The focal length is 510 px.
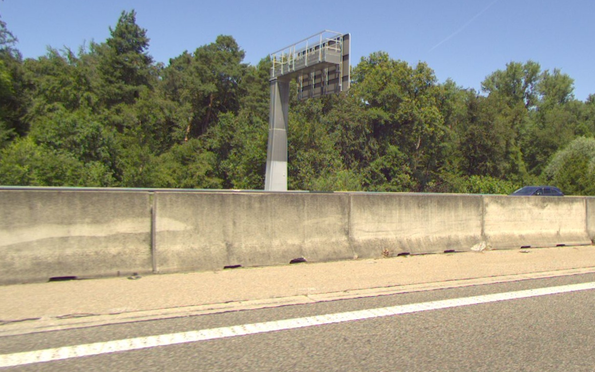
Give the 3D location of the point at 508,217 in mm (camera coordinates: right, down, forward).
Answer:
(4850, 693, 11300)

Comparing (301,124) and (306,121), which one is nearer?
(306,121)

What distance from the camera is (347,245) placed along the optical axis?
9.21m

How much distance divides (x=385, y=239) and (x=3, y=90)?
2593 cm

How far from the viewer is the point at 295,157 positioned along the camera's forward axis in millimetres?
37643

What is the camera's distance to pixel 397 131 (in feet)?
253

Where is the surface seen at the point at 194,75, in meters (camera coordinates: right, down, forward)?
(-12.60, -13.17, 64.05)

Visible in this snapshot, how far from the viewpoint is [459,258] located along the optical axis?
358 inches

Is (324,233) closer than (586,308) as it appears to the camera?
No

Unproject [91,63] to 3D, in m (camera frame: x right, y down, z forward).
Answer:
(-26.70, -15.33, 68.63)

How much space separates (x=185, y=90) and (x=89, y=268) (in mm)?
64952

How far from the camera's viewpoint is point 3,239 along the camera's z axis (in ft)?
22.7

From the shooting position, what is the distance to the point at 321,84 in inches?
1097

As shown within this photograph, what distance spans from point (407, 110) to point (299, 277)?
71.2 metres

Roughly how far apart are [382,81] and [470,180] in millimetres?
30065

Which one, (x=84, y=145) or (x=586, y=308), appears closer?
(x=586, y=308)

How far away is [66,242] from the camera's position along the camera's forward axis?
283 inches

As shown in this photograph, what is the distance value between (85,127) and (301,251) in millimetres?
44280

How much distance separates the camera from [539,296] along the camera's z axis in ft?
21.1

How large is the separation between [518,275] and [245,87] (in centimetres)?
6205

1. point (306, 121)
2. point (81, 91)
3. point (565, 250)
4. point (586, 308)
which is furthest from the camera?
point (81, 91)

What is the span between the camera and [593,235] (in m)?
12.1

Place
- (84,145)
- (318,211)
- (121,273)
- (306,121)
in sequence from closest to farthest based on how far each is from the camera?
(121,273)
(318,211)
(306,121)
(84,145)
